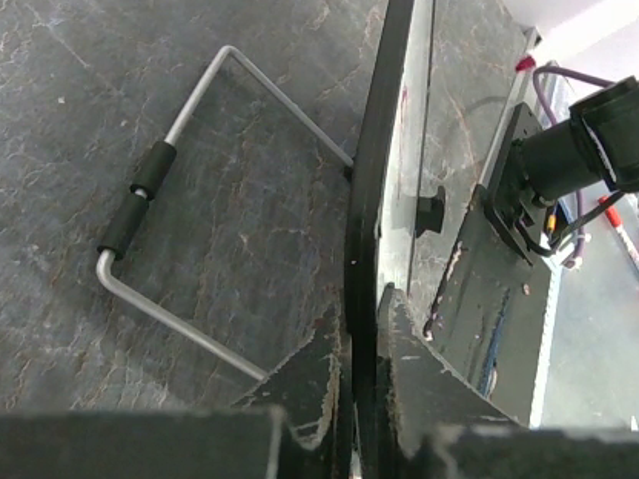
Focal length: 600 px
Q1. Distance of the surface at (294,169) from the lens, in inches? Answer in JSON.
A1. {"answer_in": 13.1}

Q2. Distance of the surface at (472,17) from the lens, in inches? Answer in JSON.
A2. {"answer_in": 24.0}

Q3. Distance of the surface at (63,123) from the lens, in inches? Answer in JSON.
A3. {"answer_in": 9.6}

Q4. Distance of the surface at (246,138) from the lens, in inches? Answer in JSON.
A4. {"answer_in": 12.3}

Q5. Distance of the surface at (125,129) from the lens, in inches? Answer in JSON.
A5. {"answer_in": 10.4}

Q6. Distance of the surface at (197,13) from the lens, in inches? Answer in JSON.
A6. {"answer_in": 12.6}

